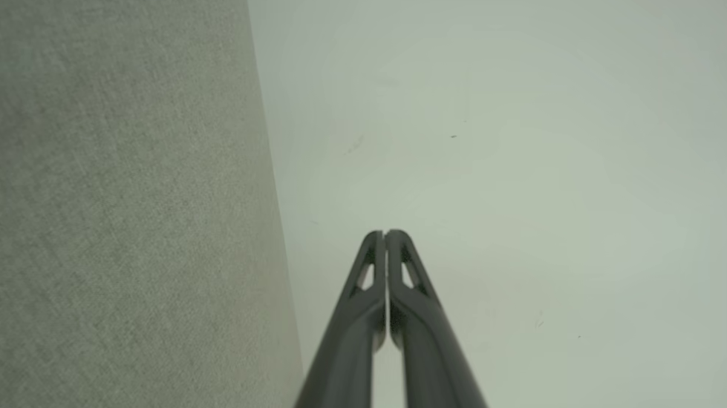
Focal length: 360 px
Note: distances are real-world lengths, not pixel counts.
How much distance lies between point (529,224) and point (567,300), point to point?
17.1 centimeters
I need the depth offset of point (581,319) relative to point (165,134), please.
41.7 centimeters
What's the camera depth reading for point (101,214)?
15.5 centimeters
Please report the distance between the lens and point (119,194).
16.5 centimeters
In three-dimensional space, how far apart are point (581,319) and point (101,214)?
70.5 centimeters
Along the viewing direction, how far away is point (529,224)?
55.3 centimeters
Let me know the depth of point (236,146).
29.3 centimeters
